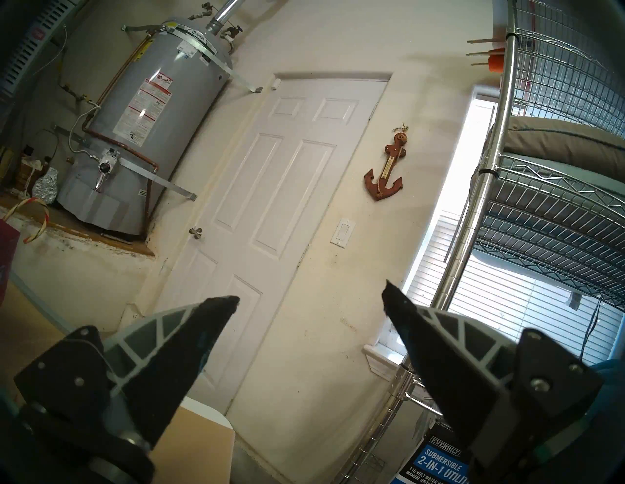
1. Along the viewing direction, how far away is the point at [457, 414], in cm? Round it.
The camera sees the point at [457, 414] at a depth of 6 centimetres.
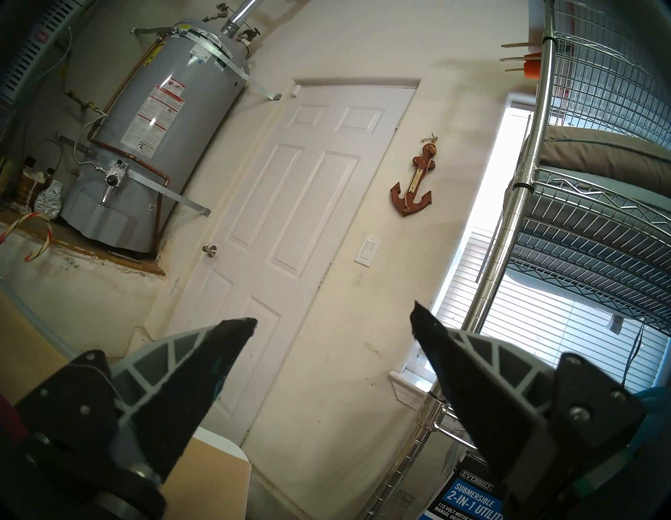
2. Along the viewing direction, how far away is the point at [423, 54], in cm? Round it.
The camera sees the point at [423, 54] at a depth of 114 centimetres.
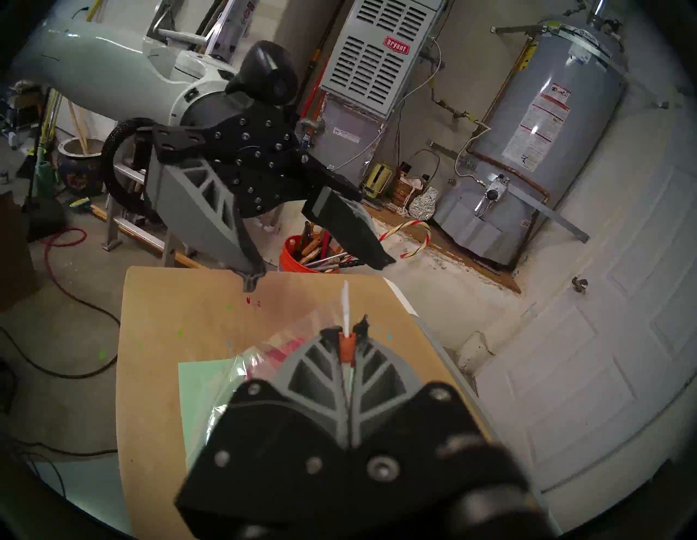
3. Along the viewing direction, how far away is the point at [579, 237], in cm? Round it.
The camera sees the point at [579, 237] at a depth of 122 centimetres.
